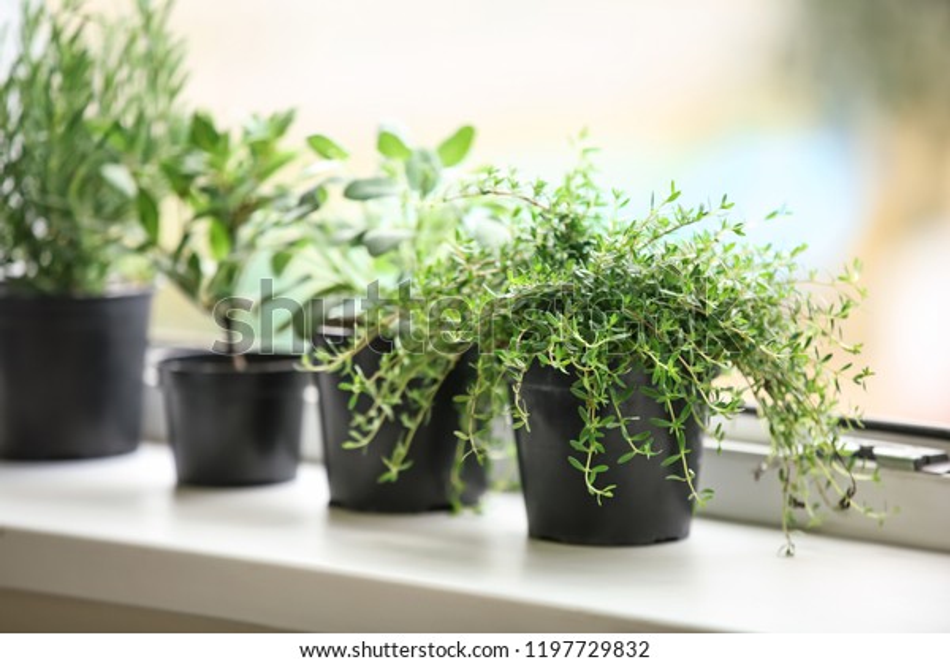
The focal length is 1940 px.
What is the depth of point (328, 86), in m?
1.636
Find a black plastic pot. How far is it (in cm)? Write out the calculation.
Location: (567, 486)
Endpoints: (521, 396), (686, 535)
Size in pixels = √((686 - 521)² + (535 - 396)²) = 216 px
Physical size ≈ 13.2 cm
Distance from the camera = focal length · physical size / size in pixels = 1940 · 13.2 / 216 = 118.6 cm
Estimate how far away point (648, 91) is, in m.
1.495
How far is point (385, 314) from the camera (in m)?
1.250
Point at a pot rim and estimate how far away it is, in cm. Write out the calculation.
Location: (227, 368)
Endpoints: (159, 364), (300, 361)
Size in pixels = √((300 - 159)² + (364 - 361)²) = 141 px
Physical size ≈ 10.3 cm
Distance from the camera = focal length · physical size / size in pixels = 1940 · 10.3 / 141 = 141.7 cm
